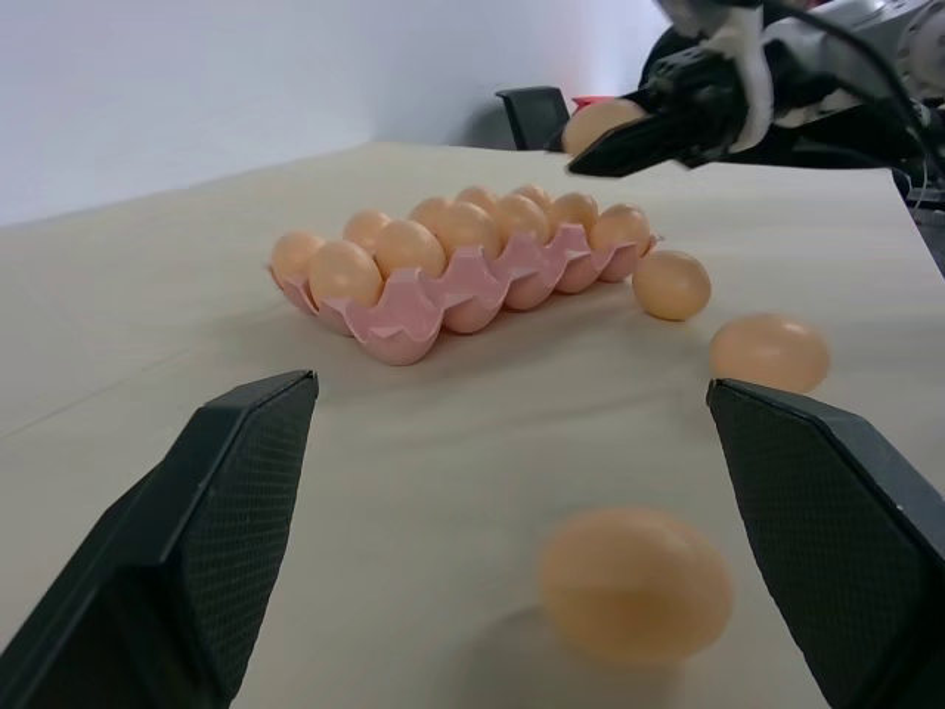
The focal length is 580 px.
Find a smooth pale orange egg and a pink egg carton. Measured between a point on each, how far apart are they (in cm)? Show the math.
Smooth pale orange egg: pixel (408, 244), depth ≈ 31.7 cm
Pink egg carton: pixel (461, 302), depth ≈ 29.9 cm
Offset across the image ≈ 4.4 cm
Depth offset = 31.7 − 29.9 = 1.8 cm
Straight-line distance = √(offset across the image² + depth offset²) = √(4.4² + 1.8²) = 4.8 cm
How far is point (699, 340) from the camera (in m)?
0.321
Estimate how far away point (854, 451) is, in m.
0.069
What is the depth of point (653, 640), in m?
0.130
